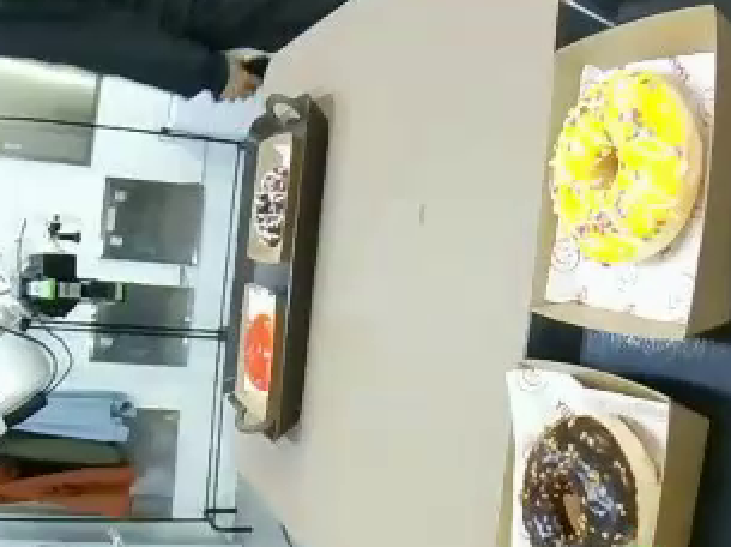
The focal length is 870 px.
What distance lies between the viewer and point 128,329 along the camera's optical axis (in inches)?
166.18

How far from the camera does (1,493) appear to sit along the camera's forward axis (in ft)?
12.666

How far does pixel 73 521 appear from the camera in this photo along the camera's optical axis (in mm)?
4042

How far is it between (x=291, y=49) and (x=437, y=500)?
0.683 metres

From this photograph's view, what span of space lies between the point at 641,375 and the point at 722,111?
0.138m

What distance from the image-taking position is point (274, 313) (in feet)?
3.100

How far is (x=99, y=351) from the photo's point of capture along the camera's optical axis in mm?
4174

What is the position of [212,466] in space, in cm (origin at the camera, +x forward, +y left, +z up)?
(433.6, 78.8, -98.4)

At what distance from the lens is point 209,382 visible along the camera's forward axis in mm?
4342

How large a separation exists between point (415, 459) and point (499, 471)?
0.125m

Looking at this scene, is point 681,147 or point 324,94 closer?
point 681,147

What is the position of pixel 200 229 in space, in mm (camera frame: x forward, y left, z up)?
(4324, 831, 228)

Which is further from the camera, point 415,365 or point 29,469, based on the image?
point 29,469

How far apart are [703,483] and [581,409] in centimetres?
6.9

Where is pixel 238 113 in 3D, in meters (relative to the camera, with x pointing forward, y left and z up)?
(4.358, 0.644, 0.816)

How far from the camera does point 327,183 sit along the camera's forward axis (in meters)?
0.910

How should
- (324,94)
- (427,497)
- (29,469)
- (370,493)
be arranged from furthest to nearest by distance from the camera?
(29,469) > (324,94) > (370,493) > (427,497)

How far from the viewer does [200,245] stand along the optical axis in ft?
14.186

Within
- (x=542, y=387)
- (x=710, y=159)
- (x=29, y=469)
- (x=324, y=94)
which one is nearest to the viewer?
(x=710, y=159)

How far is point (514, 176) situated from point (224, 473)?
13.259 ft

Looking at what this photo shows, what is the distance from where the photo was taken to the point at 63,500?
13.093ft

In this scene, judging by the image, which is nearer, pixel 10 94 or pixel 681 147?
pixel 681 147
